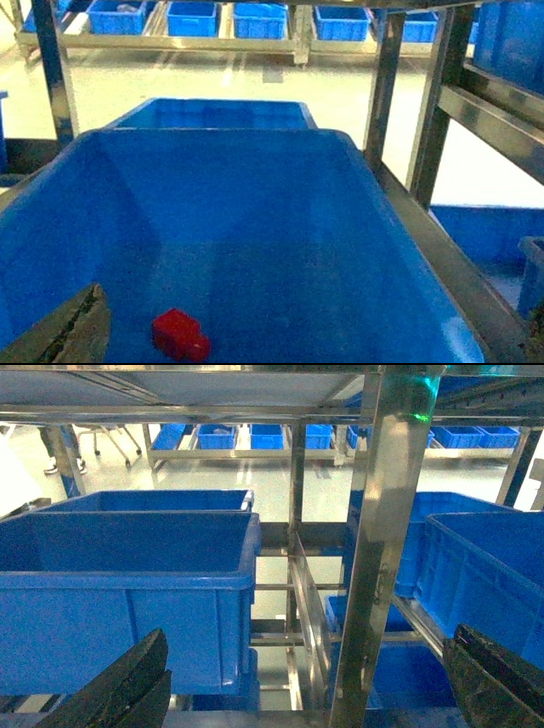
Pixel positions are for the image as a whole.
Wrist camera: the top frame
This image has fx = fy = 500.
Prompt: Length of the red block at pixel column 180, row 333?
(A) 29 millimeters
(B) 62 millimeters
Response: (B) 62 millimeters

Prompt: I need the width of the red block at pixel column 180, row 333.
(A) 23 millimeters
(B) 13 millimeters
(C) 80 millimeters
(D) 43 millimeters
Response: (D) 43 millimeters

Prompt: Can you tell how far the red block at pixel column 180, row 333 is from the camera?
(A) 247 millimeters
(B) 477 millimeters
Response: (B) 477 millimeters

